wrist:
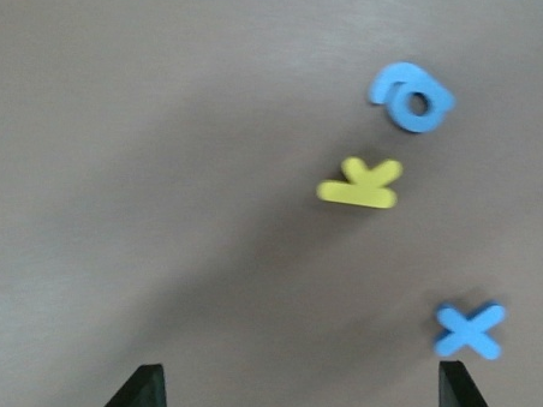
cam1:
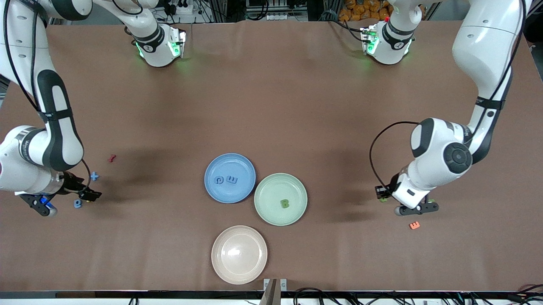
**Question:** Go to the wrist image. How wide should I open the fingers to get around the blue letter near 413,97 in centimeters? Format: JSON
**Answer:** {"answer_cm": 3.4}

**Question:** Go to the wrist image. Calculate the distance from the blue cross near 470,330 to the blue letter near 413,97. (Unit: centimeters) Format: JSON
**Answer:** {"answer_cm": 11.3}

